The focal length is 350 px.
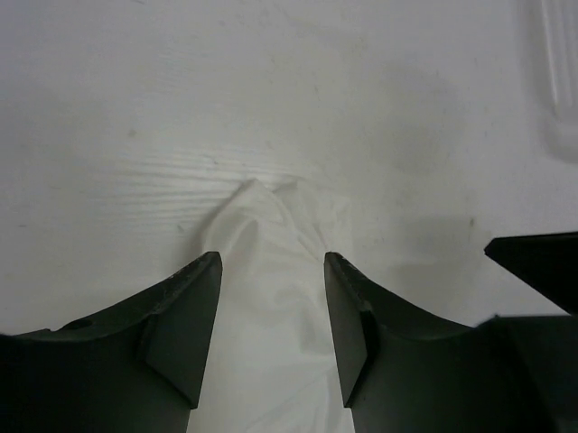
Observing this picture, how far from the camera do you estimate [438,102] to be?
0.359 meters

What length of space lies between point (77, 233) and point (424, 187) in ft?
0.956

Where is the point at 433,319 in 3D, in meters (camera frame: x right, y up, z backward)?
(0.033, -0.022, -0.077)

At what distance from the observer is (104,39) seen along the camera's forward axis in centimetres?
21.0

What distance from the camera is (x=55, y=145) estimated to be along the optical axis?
0.193m

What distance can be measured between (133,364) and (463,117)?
1.337ft

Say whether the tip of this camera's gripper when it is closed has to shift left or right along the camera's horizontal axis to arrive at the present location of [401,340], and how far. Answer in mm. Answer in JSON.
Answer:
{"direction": "right", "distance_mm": 24}

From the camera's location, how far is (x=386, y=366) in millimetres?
65

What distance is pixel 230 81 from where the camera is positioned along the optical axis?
248 millimetres

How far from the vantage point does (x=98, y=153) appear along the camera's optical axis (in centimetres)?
20.3

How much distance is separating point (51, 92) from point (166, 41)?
3.06 inches

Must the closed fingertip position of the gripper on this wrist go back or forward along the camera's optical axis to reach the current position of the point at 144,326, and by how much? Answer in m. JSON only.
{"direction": "back", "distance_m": 0.074}

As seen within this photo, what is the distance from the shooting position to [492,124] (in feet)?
1.327

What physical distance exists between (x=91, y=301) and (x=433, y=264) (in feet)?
0.938

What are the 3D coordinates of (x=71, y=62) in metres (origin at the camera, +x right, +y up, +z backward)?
(-0.121, 0.091, -0.200)

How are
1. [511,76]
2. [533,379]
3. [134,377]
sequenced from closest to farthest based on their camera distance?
[533,379] < [134,377] < [511,76]

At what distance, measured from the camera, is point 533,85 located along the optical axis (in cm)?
46.0

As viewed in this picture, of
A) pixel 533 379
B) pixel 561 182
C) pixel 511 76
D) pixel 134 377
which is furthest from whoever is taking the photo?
pixel 561 182

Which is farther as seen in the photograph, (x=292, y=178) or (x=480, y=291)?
(x=480, y=291)

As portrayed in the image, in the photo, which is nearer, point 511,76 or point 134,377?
point 134,377

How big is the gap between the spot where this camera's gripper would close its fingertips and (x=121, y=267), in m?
0.104

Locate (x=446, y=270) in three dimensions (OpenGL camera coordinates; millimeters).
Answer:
(160, -47, -341)

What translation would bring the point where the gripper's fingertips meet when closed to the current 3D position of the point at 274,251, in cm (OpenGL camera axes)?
(-0.1, -0.5, -10.2)

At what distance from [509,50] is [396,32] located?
0.204 metres

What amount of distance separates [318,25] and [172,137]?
0.533ft

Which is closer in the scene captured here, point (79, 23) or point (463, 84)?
point (79, 23)

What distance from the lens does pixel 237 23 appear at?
0.254 m
